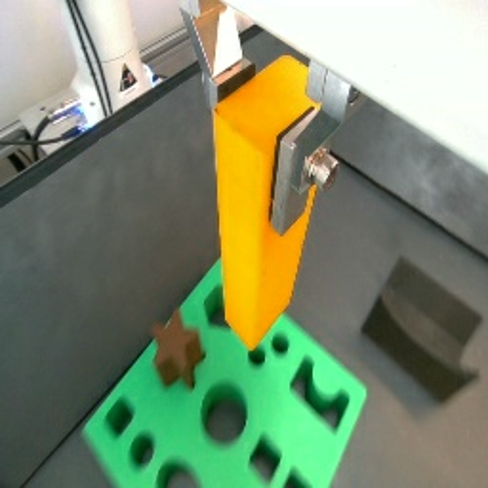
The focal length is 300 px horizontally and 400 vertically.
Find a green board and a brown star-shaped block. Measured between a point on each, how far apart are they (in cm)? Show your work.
Green board: pixel (298, 408), depth ≈ 33.5 cm
Brown star-shaped block: pixel (178, 355), depth ≈ 31.3 cm
Offset in the image plane ≈ 14.1 cm
Depth offset = 33.5 − 31.3 = 2.2 cm
Total distance = √(offset in the image plane² + depth offset²) = √(14.1² + 2.2²) = 14.3 cm
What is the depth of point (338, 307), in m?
0.452
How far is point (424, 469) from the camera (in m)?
0.350
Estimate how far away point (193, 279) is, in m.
0.455
